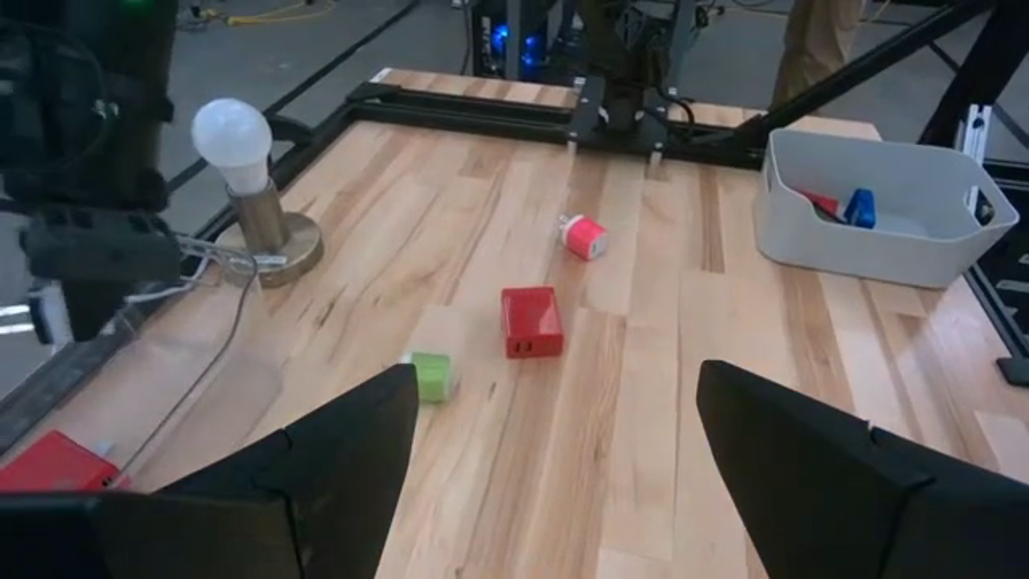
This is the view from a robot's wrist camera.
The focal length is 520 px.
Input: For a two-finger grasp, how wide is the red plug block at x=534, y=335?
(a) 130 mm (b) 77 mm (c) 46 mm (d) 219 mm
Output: (c) 46 mm
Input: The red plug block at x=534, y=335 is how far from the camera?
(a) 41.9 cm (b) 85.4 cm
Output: (a) 41.9 cm
